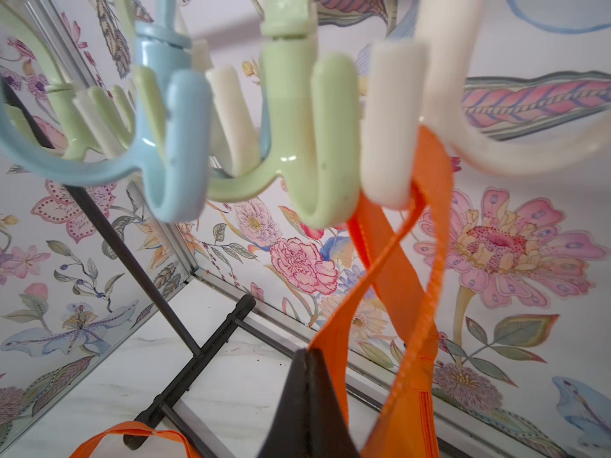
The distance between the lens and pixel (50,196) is 51.6 cm.
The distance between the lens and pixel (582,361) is 27.6 cm.
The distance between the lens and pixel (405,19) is 20.0 cm.
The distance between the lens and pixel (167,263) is 74.4 cm.
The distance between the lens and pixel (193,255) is 76.4 cm.
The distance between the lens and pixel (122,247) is 37.8 cm.
